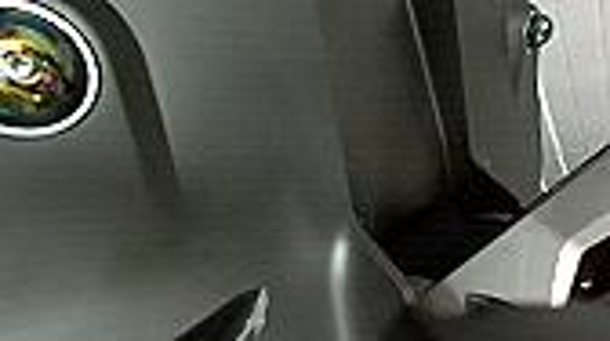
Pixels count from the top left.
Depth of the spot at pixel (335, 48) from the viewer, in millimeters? About 272 mm.
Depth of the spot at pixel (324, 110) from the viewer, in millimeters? About 227 mm.
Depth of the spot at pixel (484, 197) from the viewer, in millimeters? About 368 mm.
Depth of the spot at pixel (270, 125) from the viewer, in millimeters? About 203 mm.
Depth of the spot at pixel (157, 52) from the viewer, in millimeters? About 163 mm.
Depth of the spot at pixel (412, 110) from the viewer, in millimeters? About 342 mm.
